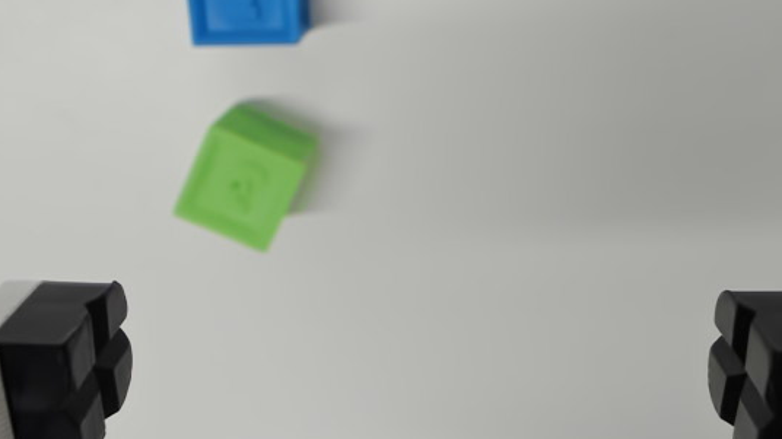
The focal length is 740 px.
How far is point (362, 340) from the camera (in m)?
0.473
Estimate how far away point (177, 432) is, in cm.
48.4
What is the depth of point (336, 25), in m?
0.428
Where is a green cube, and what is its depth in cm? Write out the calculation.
Location: (254, 159)
Endpoints: (219, 232), (273, 119)
Size in pixels = √((273 − 219)² + (232 − 119)²) = 125 px
True size ≈ 7.2 cm
Distance = focal length × true size / size in pixels = 740 × 7.2 / 125 = 42.6 cm
